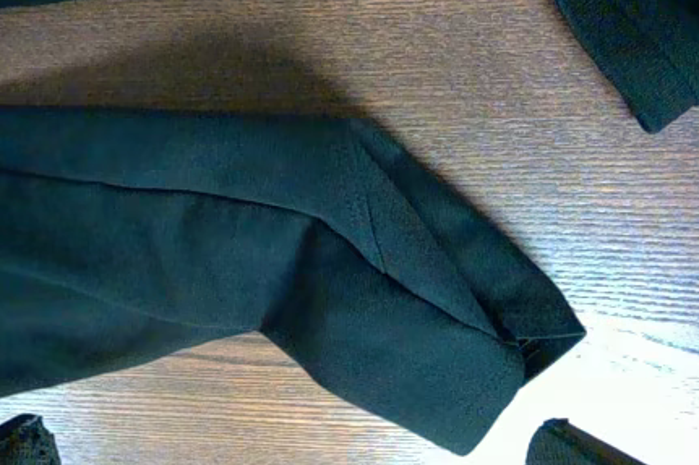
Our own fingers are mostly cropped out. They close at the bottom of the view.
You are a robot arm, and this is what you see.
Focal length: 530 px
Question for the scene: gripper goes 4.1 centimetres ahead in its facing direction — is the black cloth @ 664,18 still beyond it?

Yes

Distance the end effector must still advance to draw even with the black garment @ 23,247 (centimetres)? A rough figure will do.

About 12 centimetres

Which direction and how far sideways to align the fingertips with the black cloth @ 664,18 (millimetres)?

Right by 111 millimetres

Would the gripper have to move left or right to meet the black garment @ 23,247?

Left

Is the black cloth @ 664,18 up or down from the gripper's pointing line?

Up

